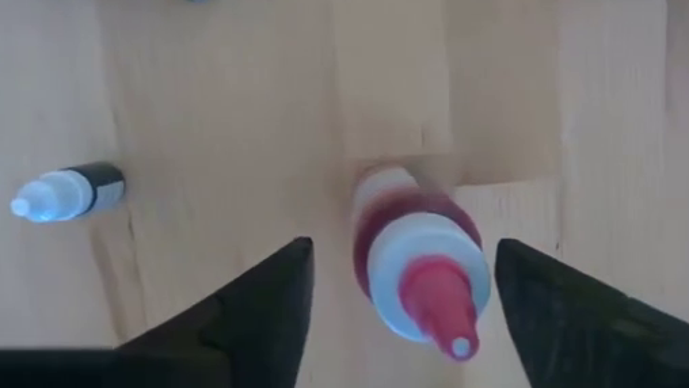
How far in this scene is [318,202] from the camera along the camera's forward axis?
19.4cm

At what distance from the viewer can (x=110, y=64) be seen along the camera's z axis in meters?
0.186

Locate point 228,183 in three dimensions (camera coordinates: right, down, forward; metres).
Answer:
(-0.050, -0.004, 0.193)

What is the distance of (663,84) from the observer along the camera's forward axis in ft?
0.605

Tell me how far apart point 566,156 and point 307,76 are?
0.117 m

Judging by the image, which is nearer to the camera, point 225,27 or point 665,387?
point 665,387

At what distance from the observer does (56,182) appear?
0.503 feet

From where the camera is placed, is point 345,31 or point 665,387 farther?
point 345,31

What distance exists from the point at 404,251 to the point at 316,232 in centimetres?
9.3

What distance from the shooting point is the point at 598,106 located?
7.33 inches

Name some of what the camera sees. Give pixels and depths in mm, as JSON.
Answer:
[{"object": "red bottle", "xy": [417, 270], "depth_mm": 104}]

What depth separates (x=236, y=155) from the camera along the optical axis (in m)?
0.191

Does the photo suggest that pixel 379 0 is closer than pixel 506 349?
Yes

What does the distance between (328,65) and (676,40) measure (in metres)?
0.149

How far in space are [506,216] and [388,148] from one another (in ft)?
0.199

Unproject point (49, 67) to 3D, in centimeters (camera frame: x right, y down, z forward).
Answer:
(-12.3, -5.3, 18.6)

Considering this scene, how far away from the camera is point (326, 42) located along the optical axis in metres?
0.184

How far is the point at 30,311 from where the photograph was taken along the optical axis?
203mm
